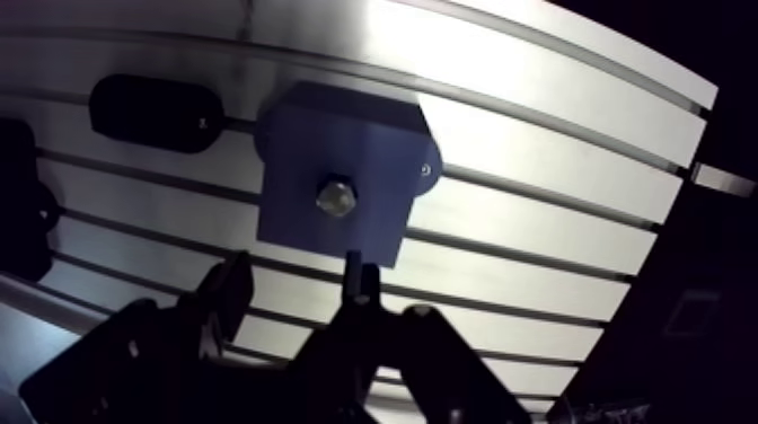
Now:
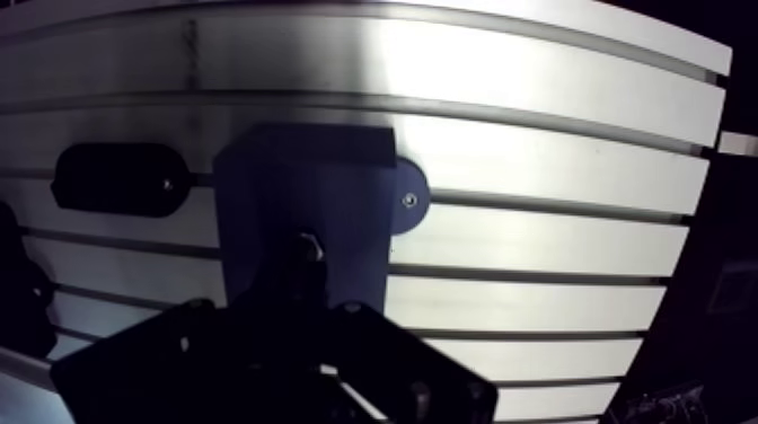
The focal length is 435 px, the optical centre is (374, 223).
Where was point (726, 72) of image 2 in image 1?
[710, 107]
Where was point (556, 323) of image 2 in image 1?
[529, 301]
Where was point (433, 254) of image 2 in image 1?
[433, 221]
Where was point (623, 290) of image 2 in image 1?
[592, 280]
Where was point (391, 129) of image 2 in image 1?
[418, 106]
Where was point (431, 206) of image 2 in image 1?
[440, 178]
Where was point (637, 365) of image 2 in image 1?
[587, 375]
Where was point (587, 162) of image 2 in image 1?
[577, 162]
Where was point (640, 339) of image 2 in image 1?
[601, 330]
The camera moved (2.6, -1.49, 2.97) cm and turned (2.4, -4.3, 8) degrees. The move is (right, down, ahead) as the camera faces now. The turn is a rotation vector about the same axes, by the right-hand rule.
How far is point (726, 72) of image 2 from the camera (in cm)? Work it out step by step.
Same point in image 1: (710, 107)
Lens distortion: too large to triangulate
Estimated depth: about 19.8 cm
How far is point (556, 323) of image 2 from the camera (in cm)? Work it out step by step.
Same point in image 1: (529, 301)
Lens distortion: too large to triangulate
Estimated depth: about 28.1 cm
